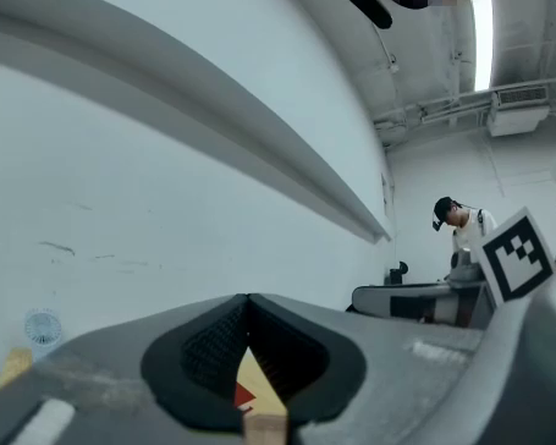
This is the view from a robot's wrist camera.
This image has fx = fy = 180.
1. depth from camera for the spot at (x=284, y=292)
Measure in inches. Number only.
29.4
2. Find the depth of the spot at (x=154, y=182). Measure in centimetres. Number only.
36.4
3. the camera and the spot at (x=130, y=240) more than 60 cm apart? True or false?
false
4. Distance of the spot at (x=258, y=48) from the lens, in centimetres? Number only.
44.6
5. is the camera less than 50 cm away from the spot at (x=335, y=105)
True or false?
false
